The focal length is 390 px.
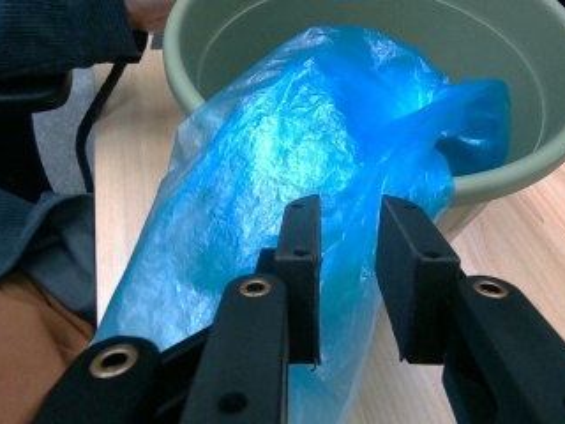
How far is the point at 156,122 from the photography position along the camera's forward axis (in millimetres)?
441

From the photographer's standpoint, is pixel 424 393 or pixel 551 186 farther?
pixel 551 186

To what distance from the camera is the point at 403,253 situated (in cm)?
8.0

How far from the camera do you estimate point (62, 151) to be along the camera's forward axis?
1.269m

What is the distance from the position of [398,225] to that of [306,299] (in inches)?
1.10

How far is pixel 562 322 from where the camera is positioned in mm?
299

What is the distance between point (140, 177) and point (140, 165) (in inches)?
0.65

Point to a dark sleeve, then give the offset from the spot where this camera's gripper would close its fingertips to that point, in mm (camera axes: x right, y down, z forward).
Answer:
[18, 53], offset (-240, -141, 230)

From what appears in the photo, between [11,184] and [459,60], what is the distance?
47.6 cm

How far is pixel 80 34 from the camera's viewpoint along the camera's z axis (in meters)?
0.342

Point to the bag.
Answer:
(292,151)

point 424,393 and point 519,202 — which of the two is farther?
point 519,202

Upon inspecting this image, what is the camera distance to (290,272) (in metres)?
0.074

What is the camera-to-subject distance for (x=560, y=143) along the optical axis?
156 millimetres

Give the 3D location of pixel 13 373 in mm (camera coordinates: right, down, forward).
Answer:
(-193, 116, 290)

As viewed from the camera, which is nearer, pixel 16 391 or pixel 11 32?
pixel 16 391

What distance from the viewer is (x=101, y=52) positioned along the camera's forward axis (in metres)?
0.355

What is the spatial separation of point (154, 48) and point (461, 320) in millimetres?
548

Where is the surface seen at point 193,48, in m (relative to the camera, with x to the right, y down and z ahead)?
(-0.048, -0.089, 0.212)
